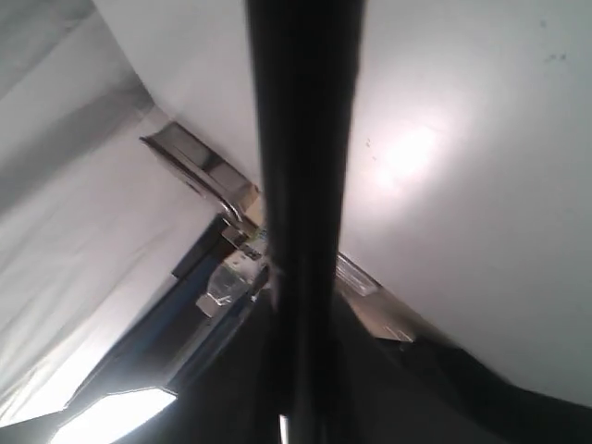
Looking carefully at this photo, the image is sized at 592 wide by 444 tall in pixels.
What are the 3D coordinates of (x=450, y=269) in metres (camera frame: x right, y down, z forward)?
(0.142, 0.062, 0.418)

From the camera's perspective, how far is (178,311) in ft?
6.777

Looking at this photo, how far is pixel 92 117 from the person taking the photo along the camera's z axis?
81.9 centimetres

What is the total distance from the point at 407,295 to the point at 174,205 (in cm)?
91.1

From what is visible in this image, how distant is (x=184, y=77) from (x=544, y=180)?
42.7 cm

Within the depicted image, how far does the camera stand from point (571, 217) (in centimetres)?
23.7

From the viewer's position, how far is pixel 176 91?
62.6 centimetres

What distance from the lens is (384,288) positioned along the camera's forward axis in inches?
26.90

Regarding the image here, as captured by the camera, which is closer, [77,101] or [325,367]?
[325,367]

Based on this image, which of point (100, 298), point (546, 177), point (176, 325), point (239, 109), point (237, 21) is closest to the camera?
point (546, 177)

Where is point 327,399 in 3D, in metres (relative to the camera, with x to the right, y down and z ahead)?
(0.005, 0.029, 0.067)

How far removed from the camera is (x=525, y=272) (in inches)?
12.64

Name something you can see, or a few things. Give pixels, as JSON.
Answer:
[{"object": "brush", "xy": [301, 185]}]

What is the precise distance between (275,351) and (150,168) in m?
1.090

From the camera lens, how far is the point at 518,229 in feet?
0.927

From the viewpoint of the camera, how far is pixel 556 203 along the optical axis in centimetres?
23.6

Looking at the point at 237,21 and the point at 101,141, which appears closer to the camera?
the point at 237,21

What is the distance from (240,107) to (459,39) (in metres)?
0.319
